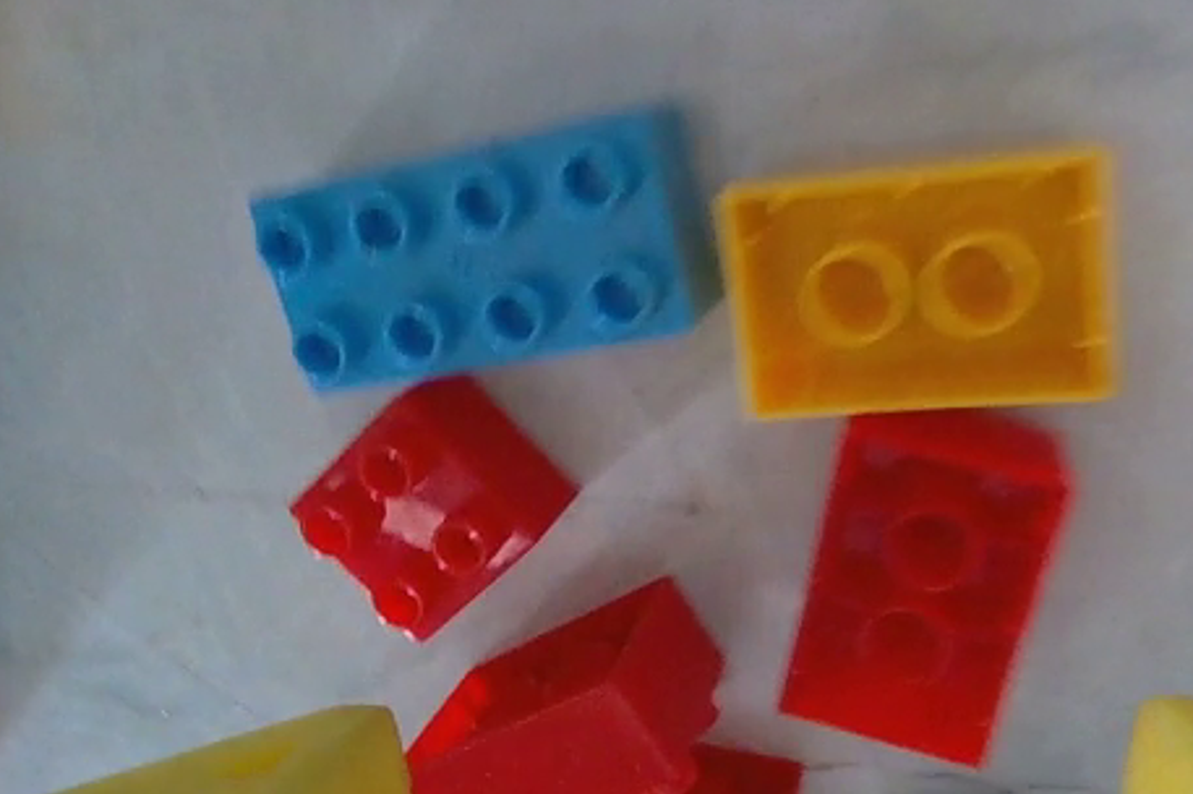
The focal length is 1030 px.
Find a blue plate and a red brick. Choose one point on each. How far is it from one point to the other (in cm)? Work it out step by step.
Blue plate: pixel (484, 246), depth ≈ 14.4 cm
Red brick: pixel (925, 578), depth ≈ 14.3 cm
Gap in the image plane ≈ 7.7 cm
Depth gap = 14.4 - 14.3 = 0.1 cm
Total distance = √(gap in the image plane² + depth gap²) = √(7.7² + 0.1²) = 7.7 cm
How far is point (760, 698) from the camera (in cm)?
18.2
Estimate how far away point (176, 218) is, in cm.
17.6
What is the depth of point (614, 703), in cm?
15.0
